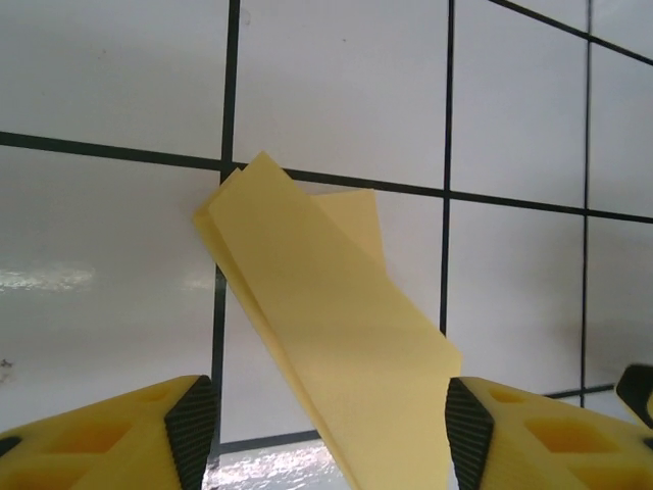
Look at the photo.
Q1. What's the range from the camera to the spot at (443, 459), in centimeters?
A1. It's about 18.0 centimeters away.

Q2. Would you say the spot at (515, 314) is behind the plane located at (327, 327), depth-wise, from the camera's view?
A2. yep

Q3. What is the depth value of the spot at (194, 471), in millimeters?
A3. Close to 83 millimeters.

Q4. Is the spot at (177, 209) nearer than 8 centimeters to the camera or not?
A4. nope

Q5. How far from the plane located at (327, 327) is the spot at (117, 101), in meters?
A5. Somewhere around 0.106 meters.

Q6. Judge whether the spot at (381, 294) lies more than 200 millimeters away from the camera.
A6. nope

